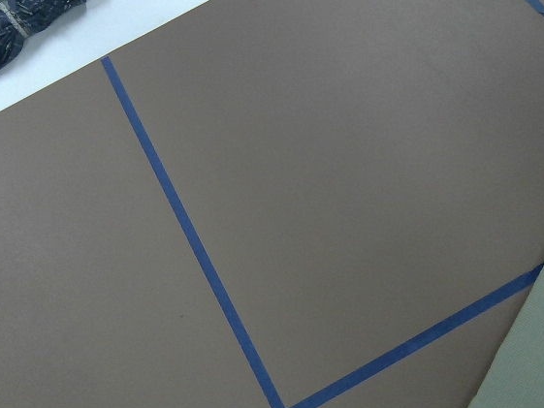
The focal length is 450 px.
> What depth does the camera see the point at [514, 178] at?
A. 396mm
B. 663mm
A.
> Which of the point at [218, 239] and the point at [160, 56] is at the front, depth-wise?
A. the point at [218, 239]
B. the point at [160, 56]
A.
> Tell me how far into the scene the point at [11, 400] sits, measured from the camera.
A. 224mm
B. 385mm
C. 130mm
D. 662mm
B.
